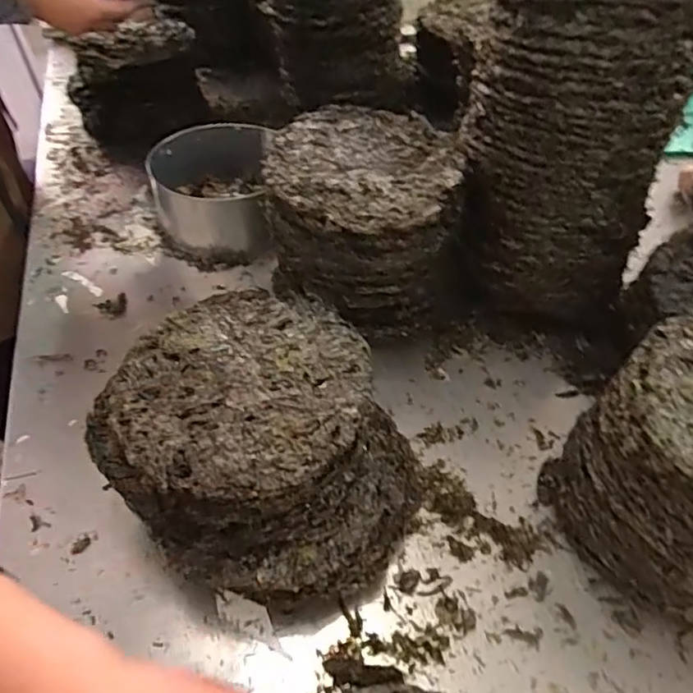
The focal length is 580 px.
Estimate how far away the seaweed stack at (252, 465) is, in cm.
47.0
